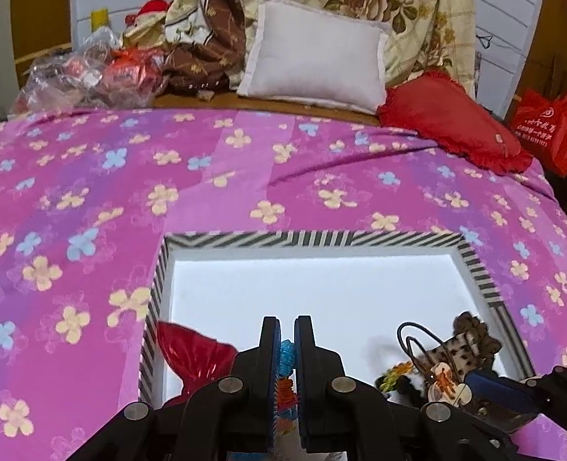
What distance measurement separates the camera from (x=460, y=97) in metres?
0.662

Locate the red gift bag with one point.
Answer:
(548, 133)

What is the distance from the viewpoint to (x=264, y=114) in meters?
0.574

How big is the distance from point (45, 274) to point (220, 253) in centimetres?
19.6

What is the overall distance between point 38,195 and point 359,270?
17.80 inches

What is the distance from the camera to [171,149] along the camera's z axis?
44.8 centimetres

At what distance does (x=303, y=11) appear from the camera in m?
0.744

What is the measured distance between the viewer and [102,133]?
480mm

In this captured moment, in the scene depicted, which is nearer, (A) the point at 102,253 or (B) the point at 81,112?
(A) the point at 102,253

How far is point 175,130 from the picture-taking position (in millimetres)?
496

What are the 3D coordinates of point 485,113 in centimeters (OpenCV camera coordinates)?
(52.7, -31.8, 63.0)

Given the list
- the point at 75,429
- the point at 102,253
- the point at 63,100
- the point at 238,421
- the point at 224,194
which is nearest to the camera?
the point at 238,421

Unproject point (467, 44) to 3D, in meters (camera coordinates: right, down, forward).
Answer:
(0.573, -0.597, 0.697)

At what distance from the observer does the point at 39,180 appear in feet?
1.192

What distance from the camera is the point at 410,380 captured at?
207mm

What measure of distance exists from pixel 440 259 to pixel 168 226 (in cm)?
31.6

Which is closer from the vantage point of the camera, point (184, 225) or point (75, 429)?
point (75, 429)

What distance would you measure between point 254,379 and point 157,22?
97.1 centimetres
